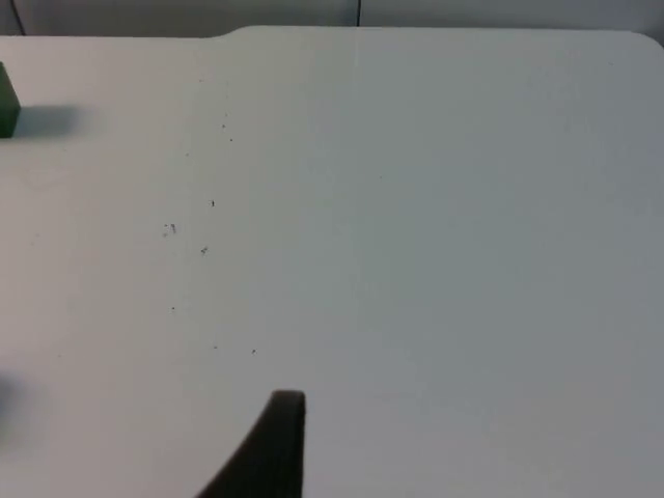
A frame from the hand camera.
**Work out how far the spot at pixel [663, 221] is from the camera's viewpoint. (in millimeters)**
Around 555 millimetres.

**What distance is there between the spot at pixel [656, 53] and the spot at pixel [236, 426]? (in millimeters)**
Around 645 millimetres.

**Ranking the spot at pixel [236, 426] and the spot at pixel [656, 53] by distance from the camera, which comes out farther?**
The spot at pixel [656, 53].

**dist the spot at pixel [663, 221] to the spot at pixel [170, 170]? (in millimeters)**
Around 437 millimetres.

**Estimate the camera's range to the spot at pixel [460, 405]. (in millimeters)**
Around 431 millimetres.

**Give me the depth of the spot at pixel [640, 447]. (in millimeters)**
Around 416 millimetres.

